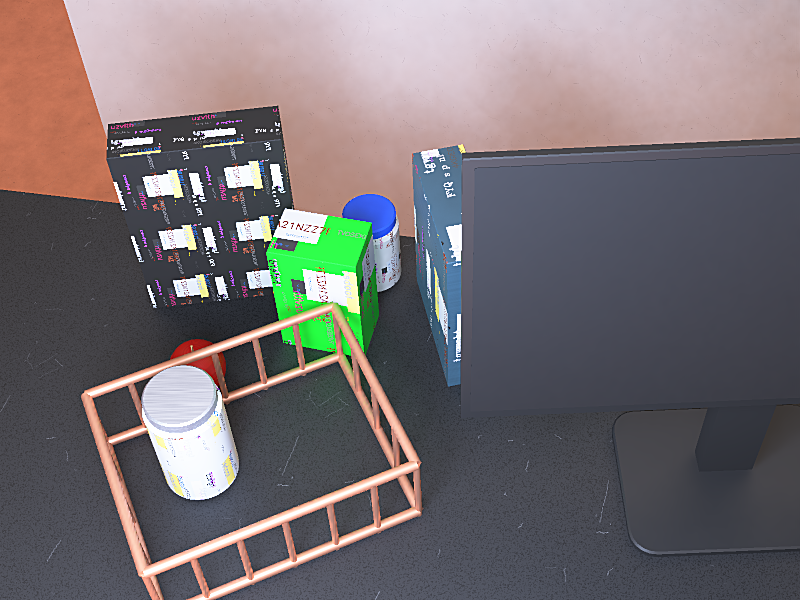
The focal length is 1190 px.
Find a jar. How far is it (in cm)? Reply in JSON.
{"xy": [190, 432], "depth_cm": 114.7}
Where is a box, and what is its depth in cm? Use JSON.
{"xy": [202, 201], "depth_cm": 128.0}
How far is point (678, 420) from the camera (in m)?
1.273
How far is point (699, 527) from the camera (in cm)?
119.3
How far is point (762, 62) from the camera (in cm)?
159.2
